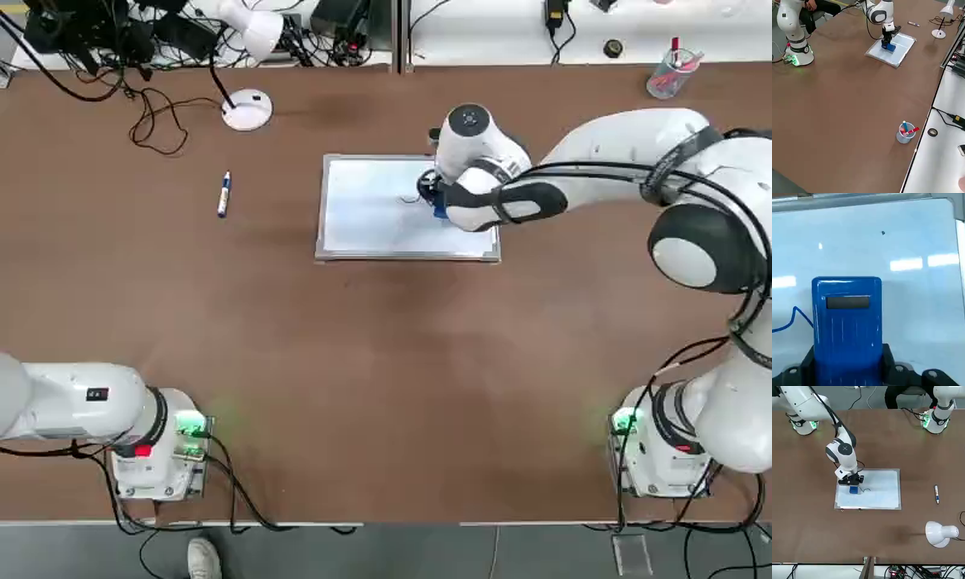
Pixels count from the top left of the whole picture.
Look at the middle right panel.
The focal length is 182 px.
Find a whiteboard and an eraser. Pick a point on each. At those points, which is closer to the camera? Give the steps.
Whiteboard: pixel (917, 314), depth ≈ 19.0 cm
Eraser: pixel (846, 328), depth ≈ 12.4 cm
Depths: 12.4 < 19.0
Closer to the camera: eraser
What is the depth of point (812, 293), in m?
0.12
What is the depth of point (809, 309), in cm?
19.5
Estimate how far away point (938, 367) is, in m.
0.19
